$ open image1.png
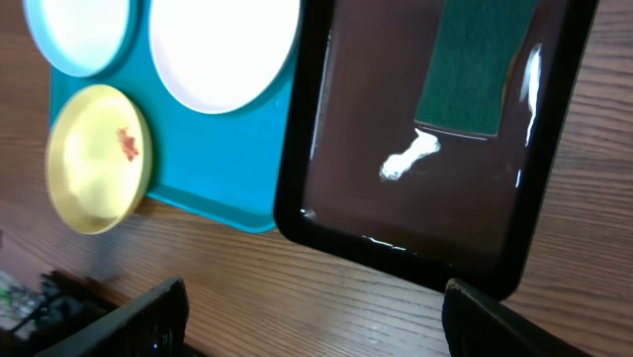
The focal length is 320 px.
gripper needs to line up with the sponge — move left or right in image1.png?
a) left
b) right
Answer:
b
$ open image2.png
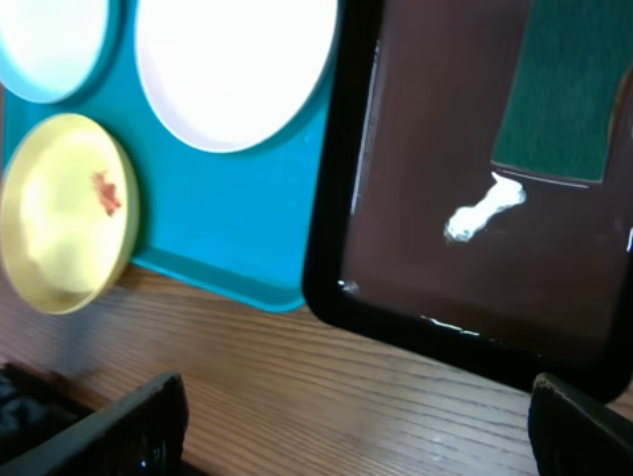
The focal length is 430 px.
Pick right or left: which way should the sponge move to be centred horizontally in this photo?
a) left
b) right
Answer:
a
